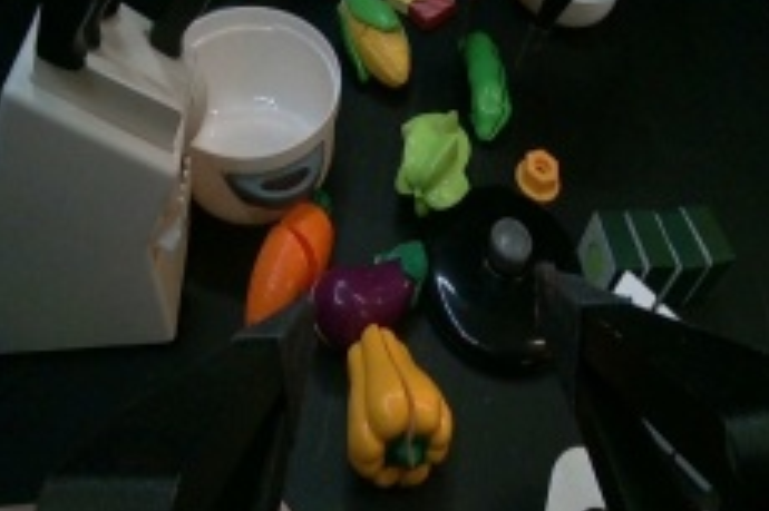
how far is the white knife block at [88, 182] from the yellow pepper at [402, 422] in real life
a: 15.6 cm
b: 23.5 cm
a: 15.6 cm
How wide is the yellow pepper at [402, 422] where the fingers would close on it?
a: 4.7 cm
b: 9.7 cm
c: 20.1 cm
a: 4.7 cm
Depth of the white knife block at [88, 182] from the viewer?
a: 21.6 cm
b: 12.4 cm
a: 21.6 cm
